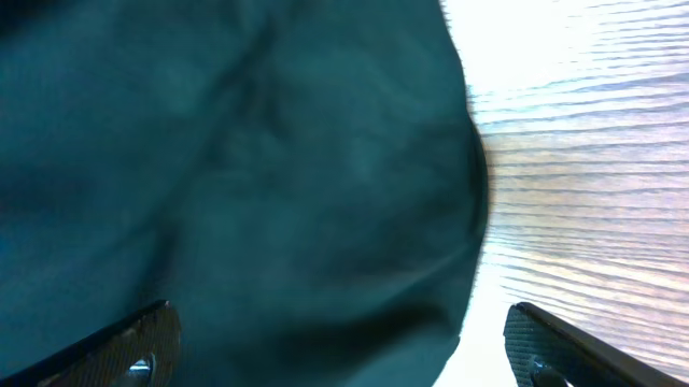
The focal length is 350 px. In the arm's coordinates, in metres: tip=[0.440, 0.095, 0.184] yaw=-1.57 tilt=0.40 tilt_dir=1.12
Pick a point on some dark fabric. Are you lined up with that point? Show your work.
Dark fabric: at (242, 165)
Spot straight below the gripper: (431, 178)
Gap right in the image ≈ -0.143 m
Gap up in the image ≈ 0.007 m
Image right, in the arm's axes = (cos(yaw), sin(yaw)) = (cos(-1.57), sin(-1.57)) = (0.001, -1.000)
Image up, in the arm's axes = (-sin(yaw), cos(yaw)) = (1.000, 0.001)
Move = gap right · image right + gap up · image up = -0.143 · (0.001, -1.000) + 0.007 · (1.000, 0.001) = (0.007, 0.143) m
New position = tip + move = (0.440, 0.095) + (0.007, 0.143) = (0.447, 0.238) m
Distance to move = √(0.007² + 0.143²) = 0.143 m
Lined up (within 0.02 m)? 0.143 ≥ 0.02, so no
